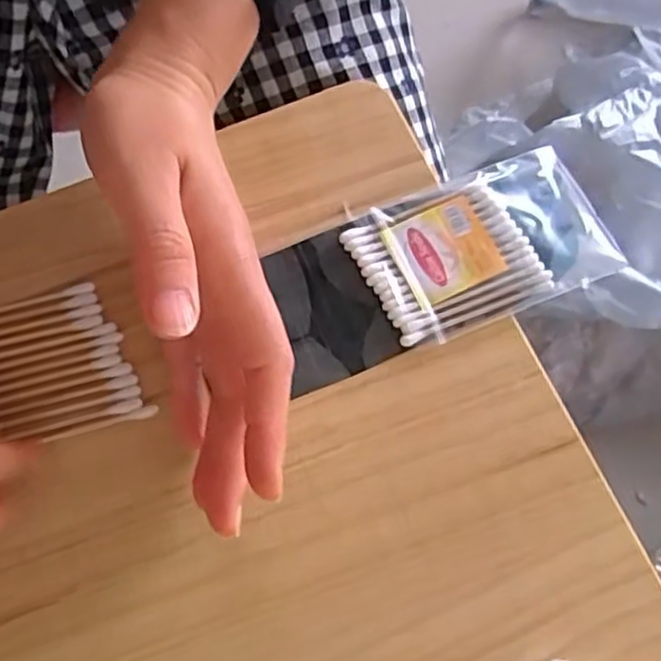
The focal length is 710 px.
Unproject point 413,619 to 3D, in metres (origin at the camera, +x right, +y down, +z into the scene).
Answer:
(0.030, 0.108, 0.270)

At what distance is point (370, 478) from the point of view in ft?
0.93

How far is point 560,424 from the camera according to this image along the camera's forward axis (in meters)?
0.30

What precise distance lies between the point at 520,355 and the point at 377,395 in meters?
0.06

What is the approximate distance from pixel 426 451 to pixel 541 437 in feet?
0.15

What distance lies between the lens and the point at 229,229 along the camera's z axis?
0.741ft

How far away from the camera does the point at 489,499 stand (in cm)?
28.3

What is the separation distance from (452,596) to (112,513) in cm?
13.3

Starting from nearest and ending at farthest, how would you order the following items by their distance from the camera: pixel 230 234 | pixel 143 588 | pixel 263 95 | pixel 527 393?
pixel 230 234
pixel 143 588
pixel 527 393
pixel 263 95

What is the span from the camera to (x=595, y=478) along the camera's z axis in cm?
29.1

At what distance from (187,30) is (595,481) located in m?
0.23

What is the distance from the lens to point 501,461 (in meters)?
0.29

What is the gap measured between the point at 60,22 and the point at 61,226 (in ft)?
0.38

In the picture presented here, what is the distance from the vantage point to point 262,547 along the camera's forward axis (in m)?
0.27

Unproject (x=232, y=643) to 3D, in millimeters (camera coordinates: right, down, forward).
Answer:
(-37, 115, 260)

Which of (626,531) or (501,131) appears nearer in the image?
(626,531)

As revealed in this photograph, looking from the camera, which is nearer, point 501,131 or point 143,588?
point 143,588

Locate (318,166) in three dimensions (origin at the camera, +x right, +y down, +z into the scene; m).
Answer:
(-0.007, -0.074, 0.323)

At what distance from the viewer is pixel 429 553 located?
0.28 metres

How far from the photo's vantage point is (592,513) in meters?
0.29

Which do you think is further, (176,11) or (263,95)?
(263,95)

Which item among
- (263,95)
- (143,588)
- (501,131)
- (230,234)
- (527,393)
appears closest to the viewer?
(230,234)

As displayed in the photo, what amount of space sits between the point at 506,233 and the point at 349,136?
8.3 centimetres
